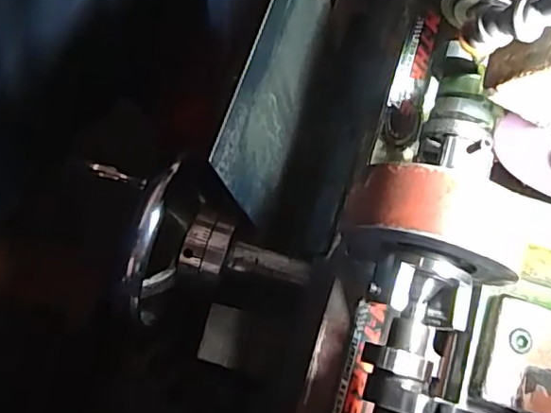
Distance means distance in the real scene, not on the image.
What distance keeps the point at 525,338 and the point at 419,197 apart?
14.7 cm

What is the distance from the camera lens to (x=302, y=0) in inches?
13.27

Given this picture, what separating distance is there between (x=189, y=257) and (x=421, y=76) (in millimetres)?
197

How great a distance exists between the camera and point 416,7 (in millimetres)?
345

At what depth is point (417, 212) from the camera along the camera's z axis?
23.0 centimetres

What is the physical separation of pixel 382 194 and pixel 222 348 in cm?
16.4

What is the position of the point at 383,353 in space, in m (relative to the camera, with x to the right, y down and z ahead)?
(0.046, 0.061, 0.241)

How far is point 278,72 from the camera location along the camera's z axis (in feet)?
1.08

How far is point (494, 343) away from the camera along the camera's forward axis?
32.7cm

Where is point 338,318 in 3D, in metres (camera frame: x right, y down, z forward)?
(0.033, 0.056, 0.295)

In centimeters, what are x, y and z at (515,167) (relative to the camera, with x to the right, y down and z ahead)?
(13.7, -2.2, 31.5)

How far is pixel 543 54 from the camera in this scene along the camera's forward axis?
0.695 feet

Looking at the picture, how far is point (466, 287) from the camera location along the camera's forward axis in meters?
0.25

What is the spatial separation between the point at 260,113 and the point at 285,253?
0.13m

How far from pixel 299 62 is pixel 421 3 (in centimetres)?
8.5

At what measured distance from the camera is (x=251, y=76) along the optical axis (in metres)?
0.28

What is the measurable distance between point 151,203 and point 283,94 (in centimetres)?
11.6

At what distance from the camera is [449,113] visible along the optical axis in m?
0.26
